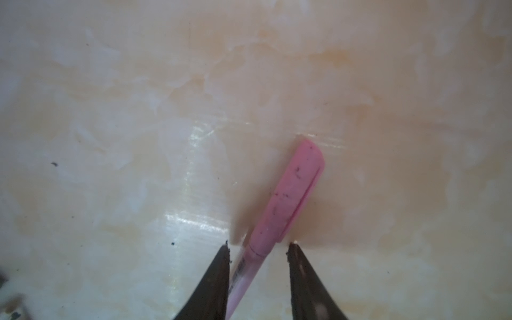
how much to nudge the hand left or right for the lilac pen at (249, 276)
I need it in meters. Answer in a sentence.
The left-right offset of the lilac pen at (249, 276) with respect to the end effector is 0.004 m left.
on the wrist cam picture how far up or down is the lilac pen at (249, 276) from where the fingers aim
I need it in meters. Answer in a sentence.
In the wrist view, the vertical jog that puts the tool tip in line with the lilac pen at (249, 276) is 0.017 m down.
